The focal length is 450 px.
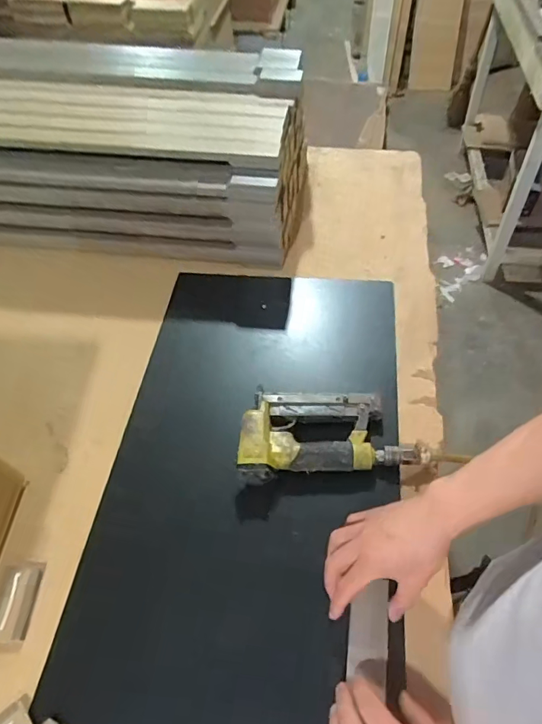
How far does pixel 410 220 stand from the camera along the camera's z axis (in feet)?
2.919

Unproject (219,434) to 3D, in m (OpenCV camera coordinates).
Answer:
(-0.070, 0.111, 0.662)

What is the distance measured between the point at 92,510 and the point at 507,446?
497mm

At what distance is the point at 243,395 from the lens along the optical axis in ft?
2.279

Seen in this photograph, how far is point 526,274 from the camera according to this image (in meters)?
1.946

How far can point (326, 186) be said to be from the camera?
0.976m

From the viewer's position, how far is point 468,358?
1.740 m

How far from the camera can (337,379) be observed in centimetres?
69.2

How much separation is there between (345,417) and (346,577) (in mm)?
224

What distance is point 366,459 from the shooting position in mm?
551

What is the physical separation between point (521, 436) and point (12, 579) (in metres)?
0.565

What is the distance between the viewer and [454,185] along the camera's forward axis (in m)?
2.370

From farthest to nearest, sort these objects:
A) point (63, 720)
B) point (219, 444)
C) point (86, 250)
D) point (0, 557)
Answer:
point (86, 250), point (219, 444), point (0, 557), point (63, 720)

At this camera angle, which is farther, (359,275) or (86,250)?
(86,250)

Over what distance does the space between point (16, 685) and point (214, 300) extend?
23.67 inches

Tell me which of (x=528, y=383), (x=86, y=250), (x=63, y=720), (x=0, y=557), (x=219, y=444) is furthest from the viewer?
(x=528, y=383)

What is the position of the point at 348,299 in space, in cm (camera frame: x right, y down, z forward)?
(13.7, -9.7, 78.2)

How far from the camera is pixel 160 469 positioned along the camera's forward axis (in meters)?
0.619

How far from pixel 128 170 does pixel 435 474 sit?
650 millimetres

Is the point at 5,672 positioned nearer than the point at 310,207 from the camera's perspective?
Yes

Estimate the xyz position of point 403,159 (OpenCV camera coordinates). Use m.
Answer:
(0.287, -0.410, 1.005)

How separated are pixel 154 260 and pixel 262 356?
29.7 centimetres

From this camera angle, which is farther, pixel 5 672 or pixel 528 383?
pixel 528 383
